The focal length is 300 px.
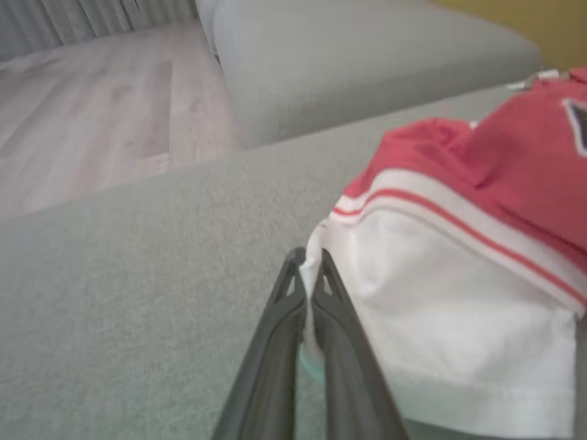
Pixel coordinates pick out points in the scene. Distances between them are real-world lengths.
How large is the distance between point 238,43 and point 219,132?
436 millimetres

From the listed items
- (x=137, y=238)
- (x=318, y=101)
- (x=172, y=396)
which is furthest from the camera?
(x=318, y=101)

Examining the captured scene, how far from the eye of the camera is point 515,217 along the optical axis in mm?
113

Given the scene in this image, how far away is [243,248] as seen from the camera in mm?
175

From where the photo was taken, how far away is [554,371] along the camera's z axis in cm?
9.4

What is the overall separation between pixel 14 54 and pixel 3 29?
0.20 m

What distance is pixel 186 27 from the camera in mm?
2546

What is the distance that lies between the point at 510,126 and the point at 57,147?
1.49 meters

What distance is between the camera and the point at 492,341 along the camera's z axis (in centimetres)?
10.0

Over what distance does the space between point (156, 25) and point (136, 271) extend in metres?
3.39

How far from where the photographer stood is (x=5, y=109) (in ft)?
5.29

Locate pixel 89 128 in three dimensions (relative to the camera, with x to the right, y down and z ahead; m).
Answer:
(-0.846, -0.380, 1.279)

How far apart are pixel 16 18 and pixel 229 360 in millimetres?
3701

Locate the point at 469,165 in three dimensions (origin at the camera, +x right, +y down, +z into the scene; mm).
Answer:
(73, -23, 121)

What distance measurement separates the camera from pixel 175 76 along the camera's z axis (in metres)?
1.66

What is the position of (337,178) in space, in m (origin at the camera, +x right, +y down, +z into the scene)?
(0.032, -0.029, 0.215)

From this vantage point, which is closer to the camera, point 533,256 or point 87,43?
point 533,256

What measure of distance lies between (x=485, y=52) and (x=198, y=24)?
8.975 ft

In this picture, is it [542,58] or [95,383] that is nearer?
[95,383]

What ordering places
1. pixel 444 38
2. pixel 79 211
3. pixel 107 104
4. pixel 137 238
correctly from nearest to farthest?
1. pixel 137 238
2. pixel 79 211
3. pixel 444 38
4. pixel 107 104

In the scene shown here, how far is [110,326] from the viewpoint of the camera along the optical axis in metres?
0.15

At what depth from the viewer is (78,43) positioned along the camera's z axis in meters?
2.69

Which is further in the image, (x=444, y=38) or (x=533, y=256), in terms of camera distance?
(x=444, y=38)
